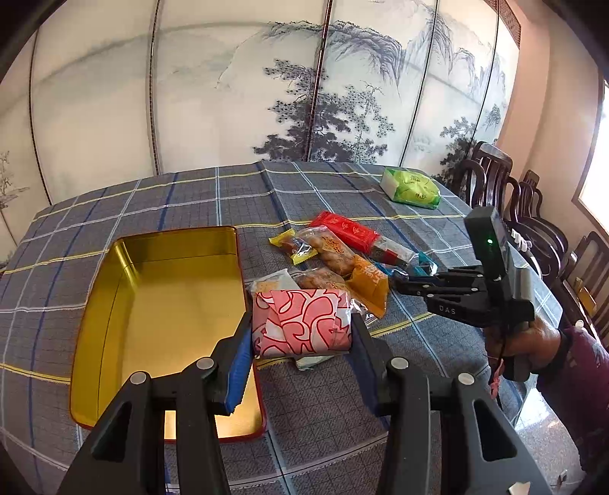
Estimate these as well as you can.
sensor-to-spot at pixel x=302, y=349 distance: 0.10 m.
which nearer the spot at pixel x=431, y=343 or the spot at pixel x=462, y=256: The spot at pixel x=431, y=343.
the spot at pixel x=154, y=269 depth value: 0.27 m.
